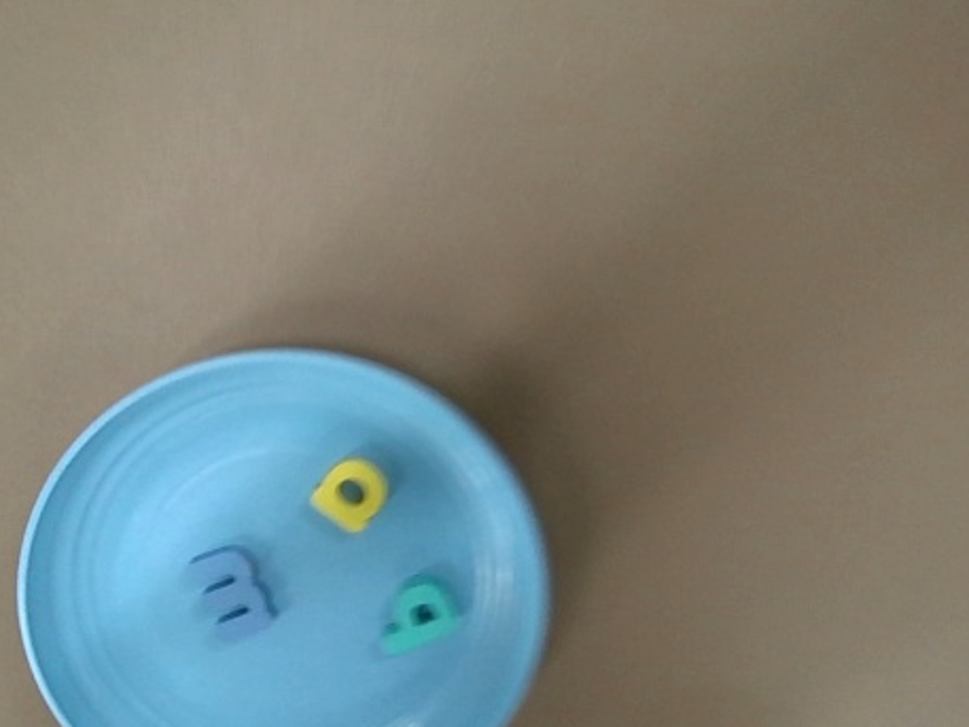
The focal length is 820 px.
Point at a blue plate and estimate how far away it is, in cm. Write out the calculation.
Position in the image: (272, 708)
Opposite edges: (20, 591), (548, 591)
Size in the image = 548 − 20 = 528 px
Real size ≈ 19.8 cm
Depth = focal length × real size ÷ size in the image = 820 × 19.8 ÷ 528 = 30.8 cm
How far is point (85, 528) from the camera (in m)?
0.313
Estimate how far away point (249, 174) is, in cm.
29.4
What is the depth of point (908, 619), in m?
0.351
